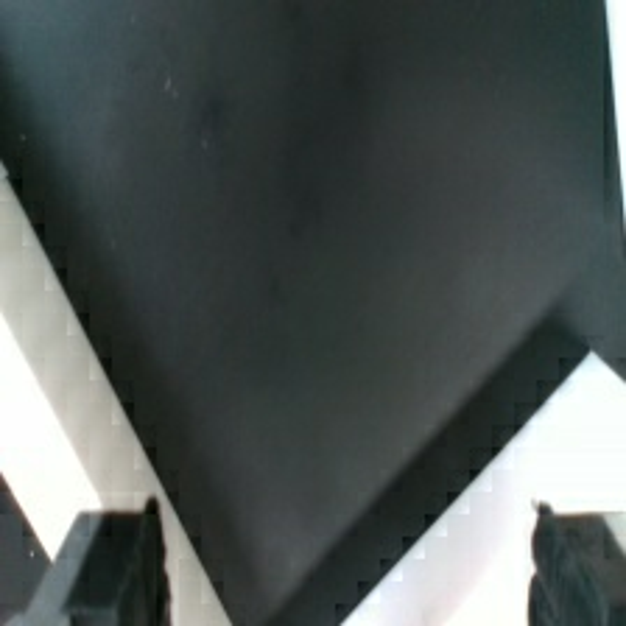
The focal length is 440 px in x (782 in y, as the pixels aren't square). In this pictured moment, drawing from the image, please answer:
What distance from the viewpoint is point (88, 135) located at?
0.149 meters

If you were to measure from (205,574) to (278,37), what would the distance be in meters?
0.118

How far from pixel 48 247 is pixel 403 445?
13.5 cm

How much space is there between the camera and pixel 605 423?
0.502ft

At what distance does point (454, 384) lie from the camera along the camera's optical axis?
0.556ft

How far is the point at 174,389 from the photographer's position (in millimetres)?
165

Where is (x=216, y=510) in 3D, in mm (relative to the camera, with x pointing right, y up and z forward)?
(-40, -45, 173)

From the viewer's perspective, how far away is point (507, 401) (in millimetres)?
171

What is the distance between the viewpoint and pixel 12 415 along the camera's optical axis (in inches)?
5.15

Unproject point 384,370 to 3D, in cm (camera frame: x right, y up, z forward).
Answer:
(2.5, -1.3, 16.7)

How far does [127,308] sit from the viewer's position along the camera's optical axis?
15.9 centimetres

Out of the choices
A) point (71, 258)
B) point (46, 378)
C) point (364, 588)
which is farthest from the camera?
point (364, 588)

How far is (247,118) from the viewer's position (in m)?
0.151

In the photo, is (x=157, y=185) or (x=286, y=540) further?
(x=286, y=540)

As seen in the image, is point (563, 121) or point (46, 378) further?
point (563, 121)

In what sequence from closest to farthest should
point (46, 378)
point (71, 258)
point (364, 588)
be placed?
point (46, 378)
point (71, 258)
point (364, 588)

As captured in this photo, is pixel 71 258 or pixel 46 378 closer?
pixel 46 378

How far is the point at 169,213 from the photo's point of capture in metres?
0.155

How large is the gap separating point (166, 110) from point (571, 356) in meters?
0.157

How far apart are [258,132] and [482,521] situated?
0.115 metres

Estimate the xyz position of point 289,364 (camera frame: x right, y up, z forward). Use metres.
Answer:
(-0.011, -0.012, 0.165)

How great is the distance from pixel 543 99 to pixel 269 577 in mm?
144

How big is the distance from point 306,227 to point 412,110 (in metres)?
0.043
